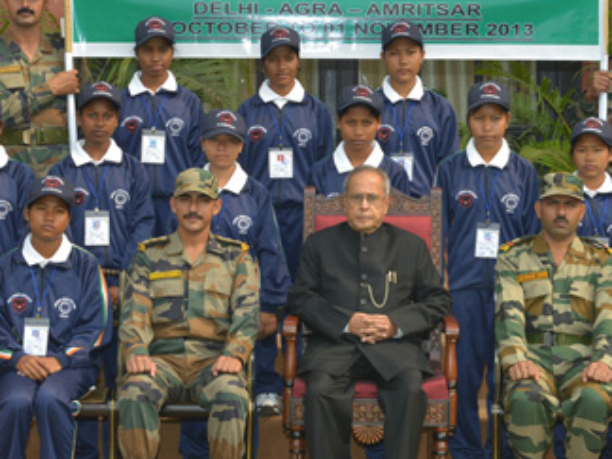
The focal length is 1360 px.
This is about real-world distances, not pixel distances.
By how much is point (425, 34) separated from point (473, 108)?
117 cm

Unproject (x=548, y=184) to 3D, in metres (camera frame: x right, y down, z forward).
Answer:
(1.12, -0.21, 6.24)

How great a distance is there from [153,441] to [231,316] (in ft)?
2.25

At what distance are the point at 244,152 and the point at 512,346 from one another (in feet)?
6.40

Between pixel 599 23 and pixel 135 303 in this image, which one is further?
pixel 599 23

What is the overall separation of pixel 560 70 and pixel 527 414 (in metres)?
3.65

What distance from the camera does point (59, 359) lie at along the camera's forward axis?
20.5 ft

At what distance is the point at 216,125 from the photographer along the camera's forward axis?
22.1ft

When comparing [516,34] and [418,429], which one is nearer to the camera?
[418,429]

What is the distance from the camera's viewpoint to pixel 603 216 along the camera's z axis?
6776mm

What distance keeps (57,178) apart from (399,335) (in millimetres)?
1740

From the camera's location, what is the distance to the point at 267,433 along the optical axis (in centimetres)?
700

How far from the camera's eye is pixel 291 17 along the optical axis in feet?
25.9

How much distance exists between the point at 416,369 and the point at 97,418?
1.44 meters

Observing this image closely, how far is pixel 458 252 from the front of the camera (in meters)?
6.82

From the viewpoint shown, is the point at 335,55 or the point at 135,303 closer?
the point at 135,303

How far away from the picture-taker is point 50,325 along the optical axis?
6.31m

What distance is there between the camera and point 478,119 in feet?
22.4

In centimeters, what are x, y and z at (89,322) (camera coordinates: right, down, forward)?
(-100, 43, 636)

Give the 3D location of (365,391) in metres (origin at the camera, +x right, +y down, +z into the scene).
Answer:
(0.26, 0.71, 6.00)

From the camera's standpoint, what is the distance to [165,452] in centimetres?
689
